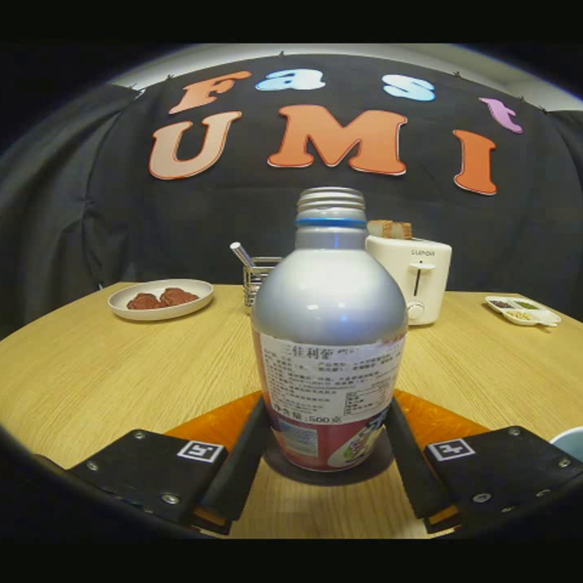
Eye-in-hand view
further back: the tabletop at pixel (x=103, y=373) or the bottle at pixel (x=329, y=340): the tabletop
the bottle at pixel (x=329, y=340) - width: 6 centimeters
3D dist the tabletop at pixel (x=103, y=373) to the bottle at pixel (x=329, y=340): 31 centimeters
